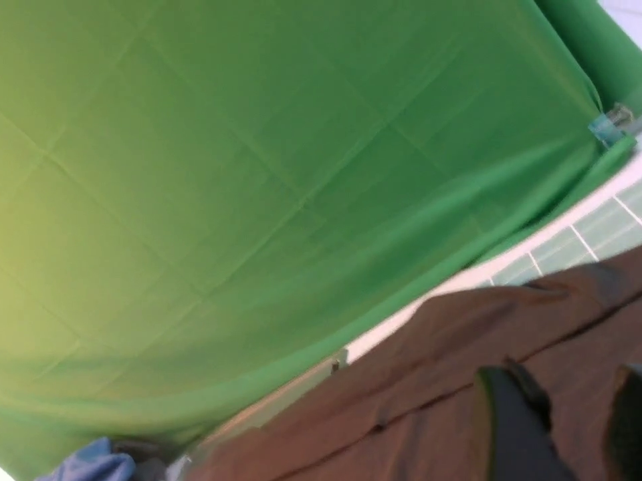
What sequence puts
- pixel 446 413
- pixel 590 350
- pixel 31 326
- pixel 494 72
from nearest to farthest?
pixel 590 350
pixel 446 413
pixel 494 72
pixel 31 326

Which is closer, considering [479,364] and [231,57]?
[479,364]

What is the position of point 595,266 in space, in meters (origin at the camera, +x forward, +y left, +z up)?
(0.519, -0.237, -0.022)

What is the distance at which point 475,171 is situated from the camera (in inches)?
26.08

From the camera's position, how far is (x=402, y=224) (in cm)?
69.0

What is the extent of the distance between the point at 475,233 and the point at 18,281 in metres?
0.57

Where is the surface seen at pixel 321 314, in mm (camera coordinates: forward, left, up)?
(760, 0, -93)

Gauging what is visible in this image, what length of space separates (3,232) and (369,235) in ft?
1.46

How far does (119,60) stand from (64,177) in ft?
0.52

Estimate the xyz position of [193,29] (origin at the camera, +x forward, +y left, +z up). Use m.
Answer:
(0.626, 0.129, 0.215)

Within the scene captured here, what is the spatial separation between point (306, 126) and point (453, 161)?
164 mm

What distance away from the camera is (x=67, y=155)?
2.290 ft

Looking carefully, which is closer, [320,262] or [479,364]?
[479,364]

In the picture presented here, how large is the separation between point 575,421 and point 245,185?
428 millimetres

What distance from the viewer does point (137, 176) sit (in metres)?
0.70

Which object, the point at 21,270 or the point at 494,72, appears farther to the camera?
the point at 21,270

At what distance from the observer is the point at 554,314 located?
20.08 inches

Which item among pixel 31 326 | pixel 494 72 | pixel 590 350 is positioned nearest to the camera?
pixel 590 350

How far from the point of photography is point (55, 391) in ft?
2.81

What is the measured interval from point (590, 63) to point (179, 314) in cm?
55.7

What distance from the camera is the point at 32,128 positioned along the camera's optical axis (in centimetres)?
68.7

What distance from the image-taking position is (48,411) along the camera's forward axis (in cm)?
87.1

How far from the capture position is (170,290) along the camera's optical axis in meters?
0.77
